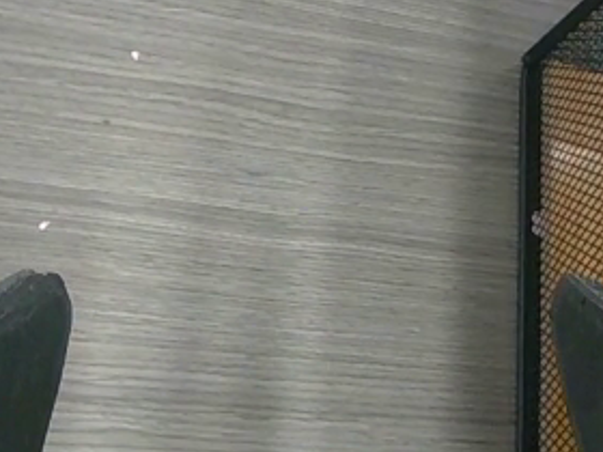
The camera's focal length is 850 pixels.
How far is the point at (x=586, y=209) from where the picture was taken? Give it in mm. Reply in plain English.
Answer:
Maybe 295 mm.
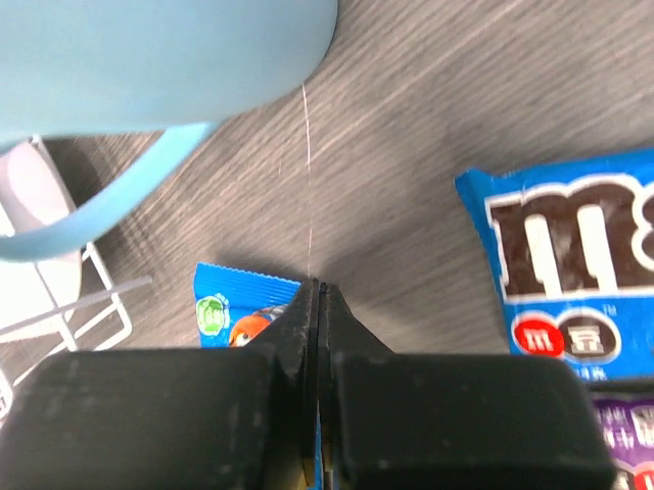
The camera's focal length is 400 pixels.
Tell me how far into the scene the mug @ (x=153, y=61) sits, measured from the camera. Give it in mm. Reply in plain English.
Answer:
I'd say 74 mm.
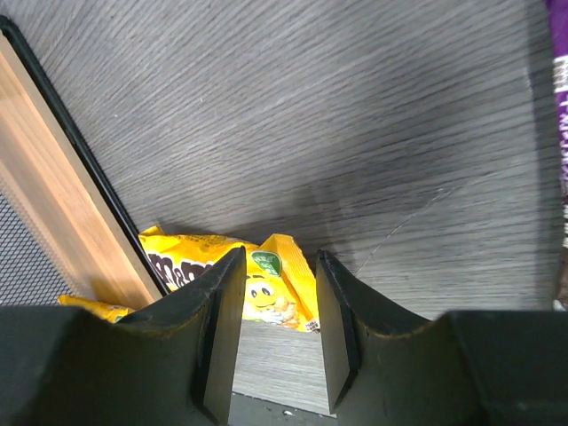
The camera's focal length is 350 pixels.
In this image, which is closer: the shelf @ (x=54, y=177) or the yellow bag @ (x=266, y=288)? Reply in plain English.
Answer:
the yellow bag
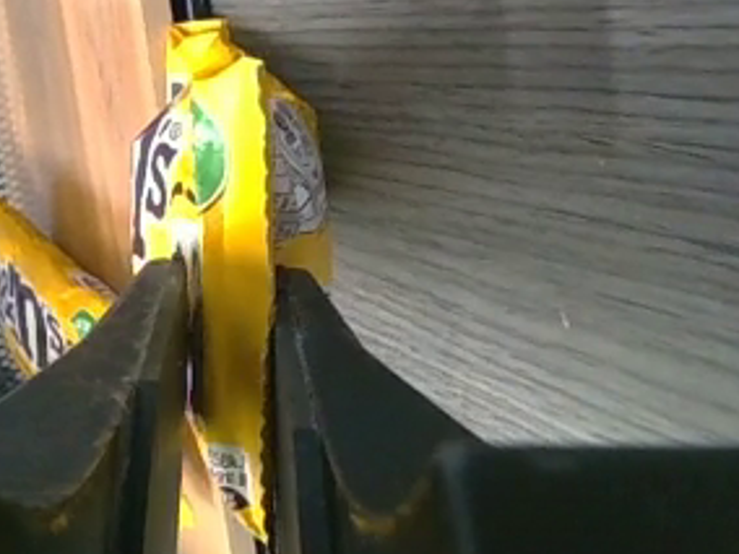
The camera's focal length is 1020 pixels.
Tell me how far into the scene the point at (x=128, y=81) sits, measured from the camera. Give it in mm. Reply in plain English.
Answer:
Looks like 230 mm.
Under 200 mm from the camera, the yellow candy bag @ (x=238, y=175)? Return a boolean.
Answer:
True
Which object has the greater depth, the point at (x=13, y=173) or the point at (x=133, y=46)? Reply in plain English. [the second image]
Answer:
The point at (x=13, y=173), I'd say.
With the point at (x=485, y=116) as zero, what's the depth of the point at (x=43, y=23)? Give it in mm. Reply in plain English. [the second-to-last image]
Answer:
The point at (x=43, y=23) sits 86 mm further back.
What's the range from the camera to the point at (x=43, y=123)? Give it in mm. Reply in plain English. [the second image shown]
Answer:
About 72 mm from the camera.
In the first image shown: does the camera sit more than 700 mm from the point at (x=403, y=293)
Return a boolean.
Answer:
False
